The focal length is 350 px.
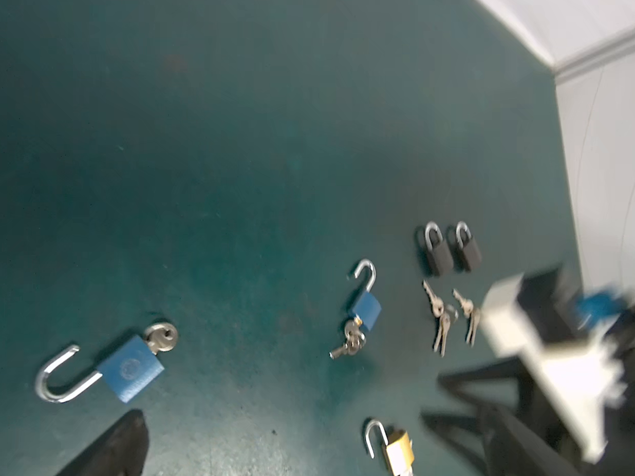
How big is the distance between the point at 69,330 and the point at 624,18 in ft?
2.925

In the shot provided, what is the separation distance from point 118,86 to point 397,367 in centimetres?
30.0

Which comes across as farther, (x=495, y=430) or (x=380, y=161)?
(x=380, y=161)

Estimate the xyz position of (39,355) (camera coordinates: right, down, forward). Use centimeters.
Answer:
(-13.9, 5.5, 17.1)

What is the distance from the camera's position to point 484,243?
1.460 ft

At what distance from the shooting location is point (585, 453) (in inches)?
7.76

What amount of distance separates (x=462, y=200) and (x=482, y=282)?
0.323 feet

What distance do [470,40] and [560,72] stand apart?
1.158ft

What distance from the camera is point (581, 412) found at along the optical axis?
20.0cm

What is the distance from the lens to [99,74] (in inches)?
8.06

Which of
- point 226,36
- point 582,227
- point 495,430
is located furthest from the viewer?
point 582,227

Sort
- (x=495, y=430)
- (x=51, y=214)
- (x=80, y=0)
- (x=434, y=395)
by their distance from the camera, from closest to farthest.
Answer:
(x=495, y=430), (x=51, y=214), (x=80, y=0), (x=434, y=395)

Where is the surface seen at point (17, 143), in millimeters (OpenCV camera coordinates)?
(-156, -46, 177)

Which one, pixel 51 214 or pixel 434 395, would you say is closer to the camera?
pixel 51 214

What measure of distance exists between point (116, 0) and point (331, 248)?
218 mm

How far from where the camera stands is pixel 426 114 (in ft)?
1.336

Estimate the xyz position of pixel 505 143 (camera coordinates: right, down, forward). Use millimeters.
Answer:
(284, -134, 523)

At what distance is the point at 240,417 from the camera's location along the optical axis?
0.227 m

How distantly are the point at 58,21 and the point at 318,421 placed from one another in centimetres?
29.5

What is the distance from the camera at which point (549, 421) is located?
0.691 ft

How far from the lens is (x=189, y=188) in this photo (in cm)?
22.8

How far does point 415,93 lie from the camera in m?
0.401
